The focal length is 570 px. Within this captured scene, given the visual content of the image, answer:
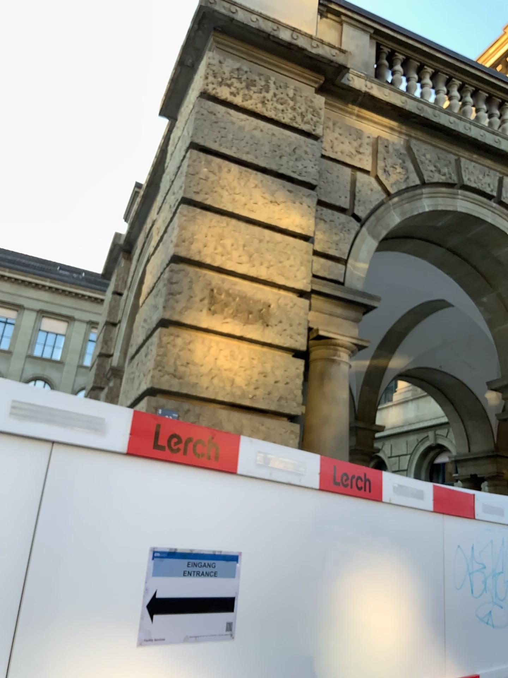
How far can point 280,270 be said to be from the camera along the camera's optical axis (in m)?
4.53

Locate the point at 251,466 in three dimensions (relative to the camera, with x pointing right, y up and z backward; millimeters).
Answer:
(-7, -535, -2266)

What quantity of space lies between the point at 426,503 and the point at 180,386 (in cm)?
176

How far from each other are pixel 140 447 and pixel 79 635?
574 mm

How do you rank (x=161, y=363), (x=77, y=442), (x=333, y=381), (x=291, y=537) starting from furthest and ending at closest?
(x=333, y=381)
(x=161, y=363)
(x=291, y=537)
(x=77, y=442)

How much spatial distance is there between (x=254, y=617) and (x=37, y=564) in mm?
904

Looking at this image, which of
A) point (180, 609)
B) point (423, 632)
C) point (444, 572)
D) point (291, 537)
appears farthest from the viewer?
point (444, 572)

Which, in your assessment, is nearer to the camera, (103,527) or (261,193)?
(103,527)

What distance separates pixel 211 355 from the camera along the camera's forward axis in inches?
161

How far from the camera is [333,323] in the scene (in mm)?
4883

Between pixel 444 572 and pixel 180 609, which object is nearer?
pixel 180 609

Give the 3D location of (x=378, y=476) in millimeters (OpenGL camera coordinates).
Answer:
(632, -730, -2865)

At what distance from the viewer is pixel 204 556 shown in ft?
6.67

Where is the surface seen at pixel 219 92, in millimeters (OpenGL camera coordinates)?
(-283, 2024, -4816)

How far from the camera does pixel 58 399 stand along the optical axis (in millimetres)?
1744

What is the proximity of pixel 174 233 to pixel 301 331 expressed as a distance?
123 centimetres

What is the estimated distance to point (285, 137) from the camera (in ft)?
16.3

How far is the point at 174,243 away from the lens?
4.29 meters

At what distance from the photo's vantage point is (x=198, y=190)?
448 centimetres

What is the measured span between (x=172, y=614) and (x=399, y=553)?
1.44m

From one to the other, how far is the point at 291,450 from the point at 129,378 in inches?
81.5

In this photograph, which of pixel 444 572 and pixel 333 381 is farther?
pixel 333 381

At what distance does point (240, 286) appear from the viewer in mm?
4359
